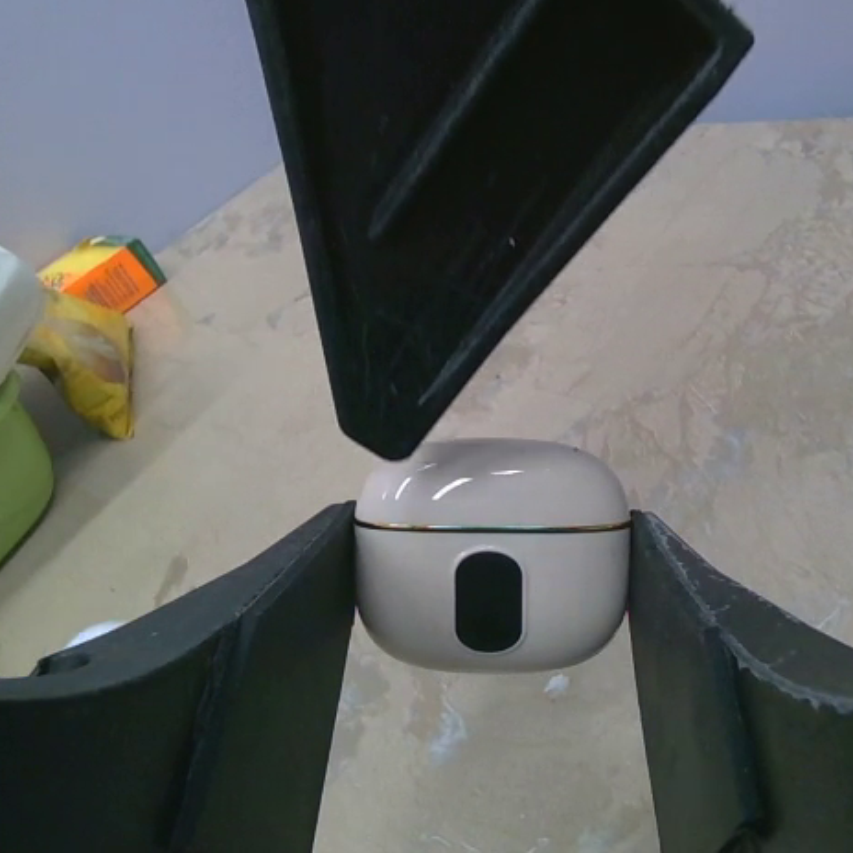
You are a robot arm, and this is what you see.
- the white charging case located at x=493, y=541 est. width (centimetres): 5.0
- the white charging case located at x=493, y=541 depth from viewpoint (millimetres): 128
